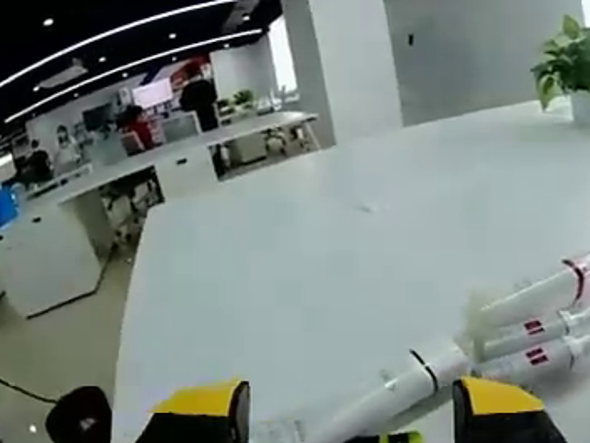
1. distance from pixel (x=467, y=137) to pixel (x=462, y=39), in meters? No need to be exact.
2.31 m
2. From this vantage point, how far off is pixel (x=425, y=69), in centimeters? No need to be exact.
315 cm
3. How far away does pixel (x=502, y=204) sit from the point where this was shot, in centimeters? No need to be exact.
52 cm
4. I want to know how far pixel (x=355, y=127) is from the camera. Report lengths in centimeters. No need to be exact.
291 cm
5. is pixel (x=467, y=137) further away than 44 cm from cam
yes
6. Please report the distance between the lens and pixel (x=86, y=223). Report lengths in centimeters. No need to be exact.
253 cm
